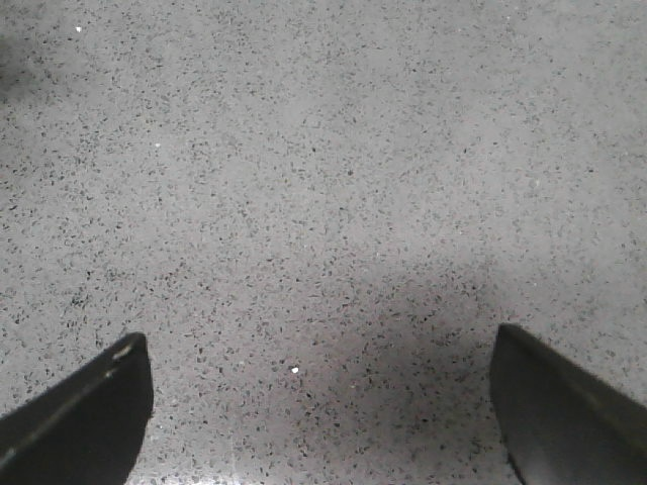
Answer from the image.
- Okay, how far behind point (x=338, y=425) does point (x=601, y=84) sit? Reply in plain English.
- The gap is 8.0 centimeters.
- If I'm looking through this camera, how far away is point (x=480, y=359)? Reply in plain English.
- 26.7 centimeters or so.
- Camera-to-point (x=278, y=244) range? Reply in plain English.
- 28.6 centimeters or so.
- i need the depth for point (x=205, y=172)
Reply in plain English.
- That's 30.0 centimeters.
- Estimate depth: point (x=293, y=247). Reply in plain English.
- The camera is 28.5 centimeters from point (x=293, y=247).
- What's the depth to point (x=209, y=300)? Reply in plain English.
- It's roughly 27.3 centimeters from the lens.
